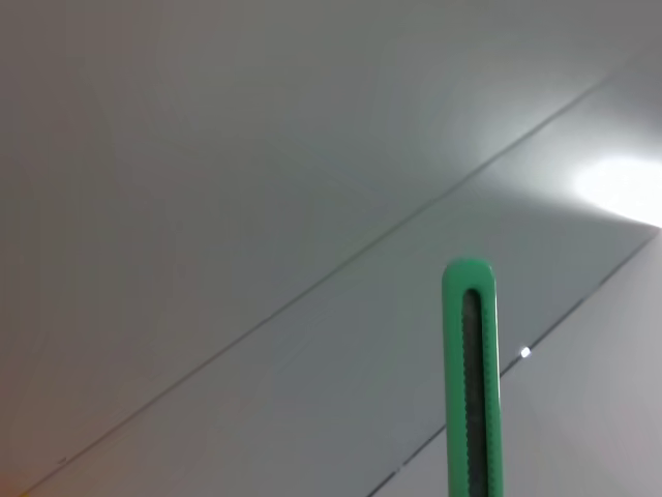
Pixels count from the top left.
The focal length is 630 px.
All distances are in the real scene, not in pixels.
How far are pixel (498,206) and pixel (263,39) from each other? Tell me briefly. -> It comes to 40 centimeters.
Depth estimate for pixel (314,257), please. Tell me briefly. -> It's about 56 centimeters away.
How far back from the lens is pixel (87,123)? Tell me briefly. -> Its depth is about 37 centimeters.
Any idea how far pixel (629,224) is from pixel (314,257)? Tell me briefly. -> That's roughly 68 centimeters.
